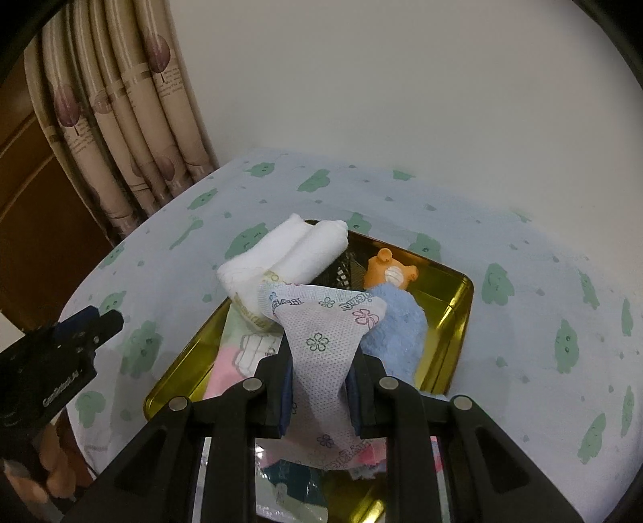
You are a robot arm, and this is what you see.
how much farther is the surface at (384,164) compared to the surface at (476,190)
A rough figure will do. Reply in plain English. The range offset of the surface at (384,164) beyond the surface at (476,190) is 3 inches.
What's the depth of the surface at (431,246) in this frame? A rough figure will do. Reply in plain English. The distance between the lens and the surface at (431,246) is 10 inches.
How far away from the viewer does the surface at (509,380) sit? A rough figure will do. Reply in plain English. Looking through the camera, the surface at (509,380) is about 6 inches away.
